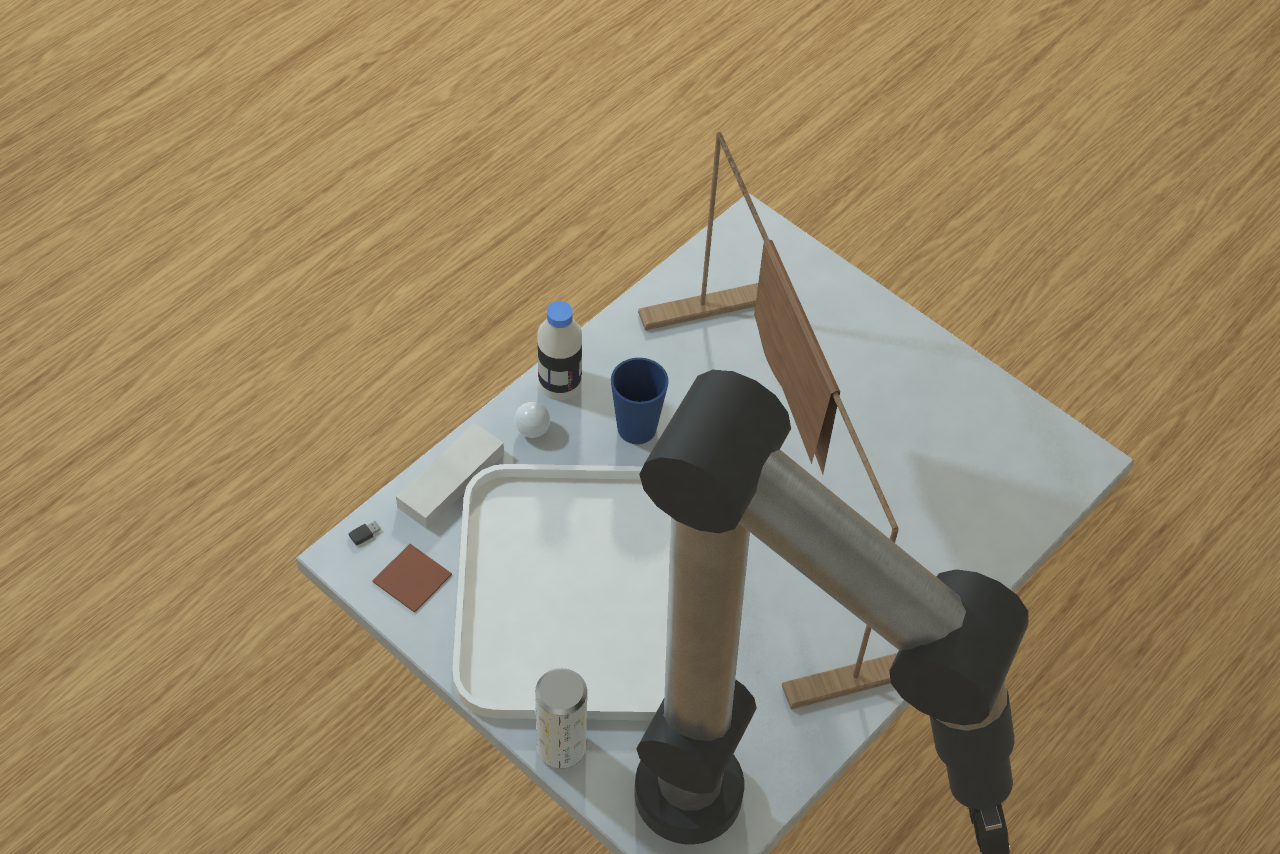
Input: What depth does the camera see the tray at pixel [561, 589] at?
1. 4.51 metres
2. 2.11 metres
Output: 2. 2.11 metres
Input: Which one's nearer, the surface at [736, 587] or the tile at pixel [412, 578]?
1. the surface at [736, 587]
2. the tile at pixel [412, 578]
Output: 1. the surface at [736, 587]
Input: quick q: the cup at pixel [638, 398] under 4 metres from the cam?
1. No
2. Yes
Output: 2. Yes
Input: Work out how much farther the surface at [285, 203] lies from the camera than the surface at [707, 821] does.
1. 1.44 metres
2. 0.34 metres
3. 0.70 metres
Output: 1. 1.44 metres
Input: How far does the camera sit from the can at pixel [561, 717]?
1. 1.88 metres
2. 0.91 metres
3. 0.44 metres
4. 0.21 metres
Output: 1. 1.88 metres
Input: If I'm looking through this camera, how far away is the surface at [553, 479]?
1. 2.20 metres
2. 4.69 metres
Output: 1. 2.20 metres
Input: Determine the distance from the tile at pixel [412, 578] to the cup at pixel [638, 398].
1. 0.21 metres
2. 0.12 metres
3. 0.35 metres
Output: 3. 0.35 metres
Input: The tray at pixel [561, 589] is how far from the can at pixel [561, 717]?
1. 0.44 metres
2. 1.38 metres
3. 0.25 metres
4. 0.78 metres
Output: 3. 0.25 metres
